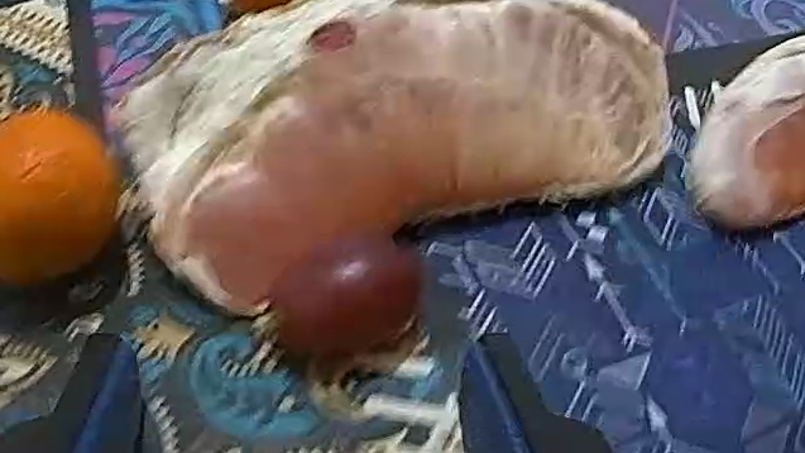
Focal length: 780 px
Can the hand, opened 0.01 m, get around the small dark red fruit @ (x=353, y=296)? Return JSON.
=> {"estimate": false}
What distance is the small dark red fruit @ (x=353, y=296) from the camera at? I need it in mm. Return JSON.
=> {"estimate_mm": 126}
